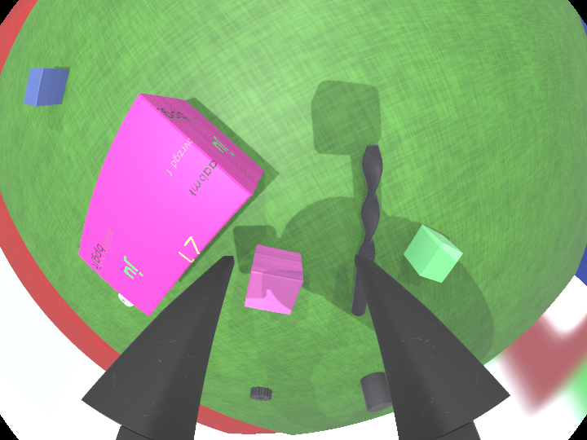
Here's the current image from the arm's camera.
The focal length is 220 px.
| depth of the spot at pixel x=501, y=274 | 0.183m. |
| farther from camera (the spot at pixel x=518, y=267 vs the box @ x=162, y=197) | The spot at pixel x=518, y=267. |
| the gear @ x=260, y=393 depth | 0.243m. |
